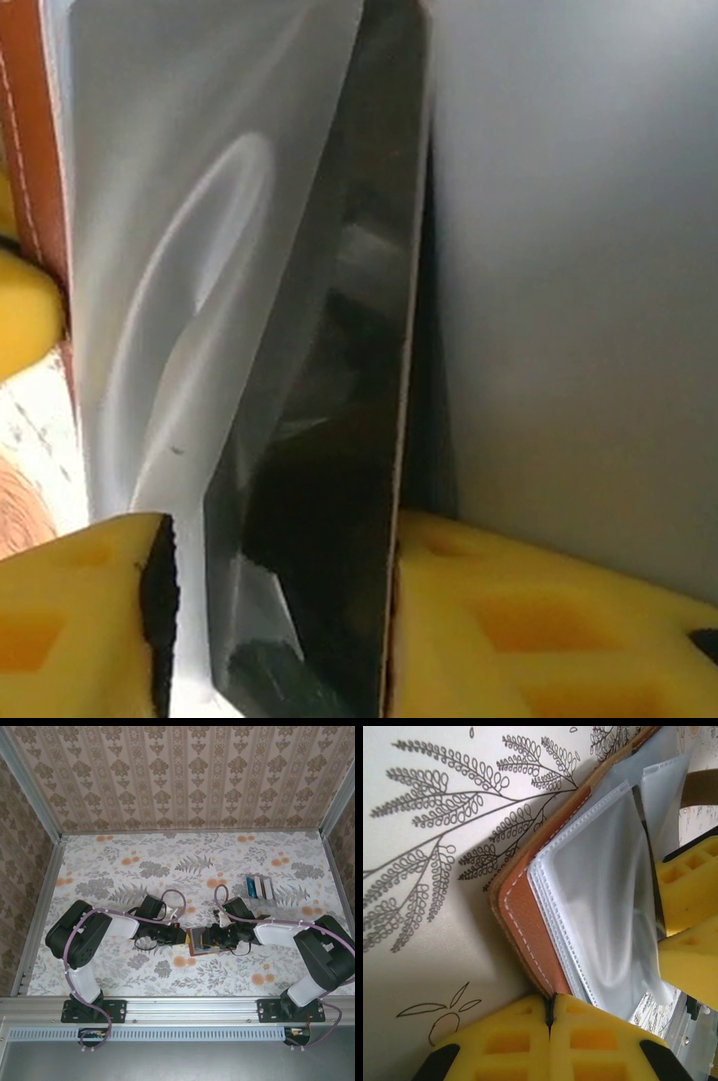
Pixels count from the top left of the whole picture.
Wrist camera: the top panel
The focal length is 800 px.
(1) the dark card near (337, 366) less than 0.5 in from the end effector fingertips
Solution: no
